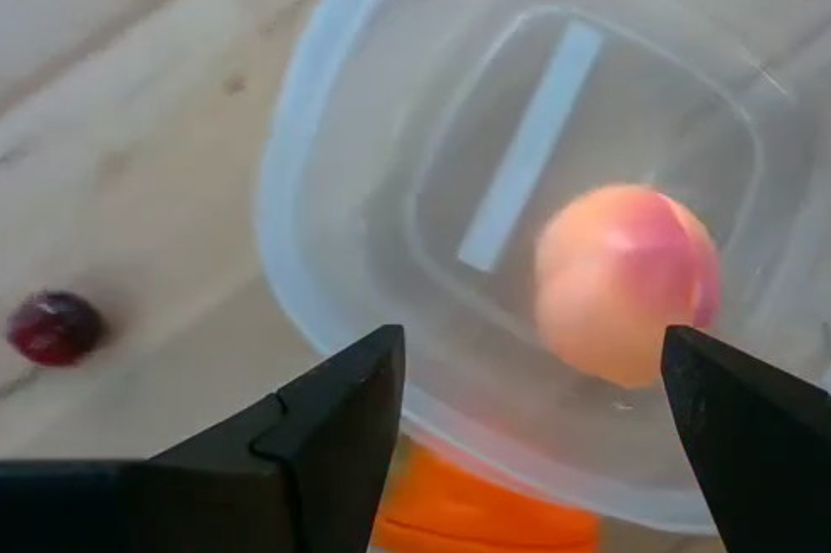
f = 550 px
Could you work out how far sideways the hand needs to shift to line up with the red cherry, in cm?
left 14.0
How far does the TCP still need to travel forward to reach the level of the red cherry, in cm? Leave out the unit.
4.5
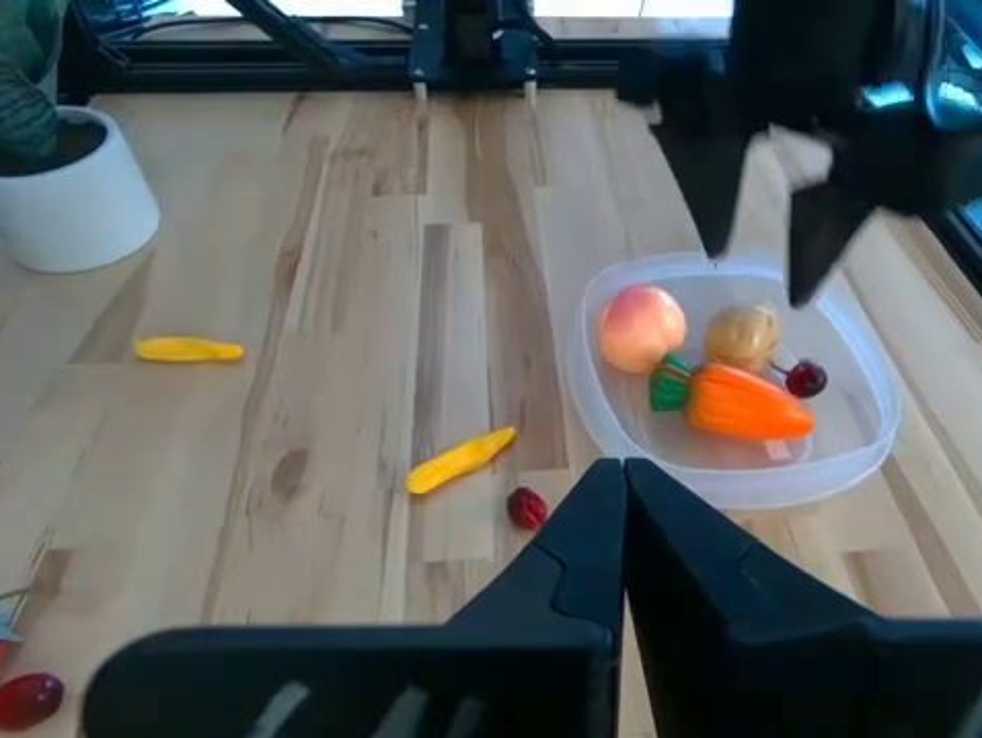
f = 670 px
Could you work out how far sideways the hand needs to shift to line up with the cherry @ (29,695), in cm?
left 22.7
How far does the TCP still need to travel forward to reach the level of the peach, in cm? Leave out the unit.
29.1
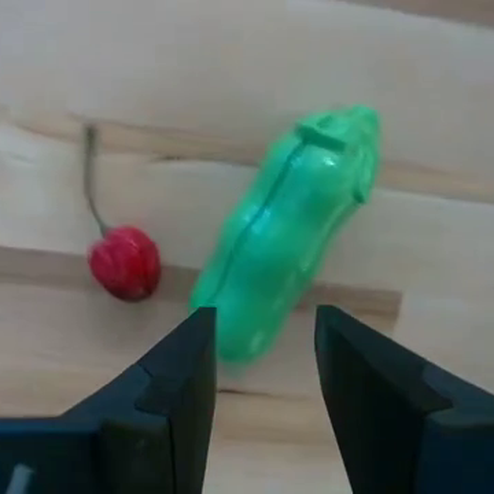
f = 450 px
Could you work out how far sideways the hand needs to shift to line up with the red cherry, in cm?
left 4.2
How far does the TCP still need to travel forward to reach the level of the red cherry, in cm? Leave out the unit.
3.4
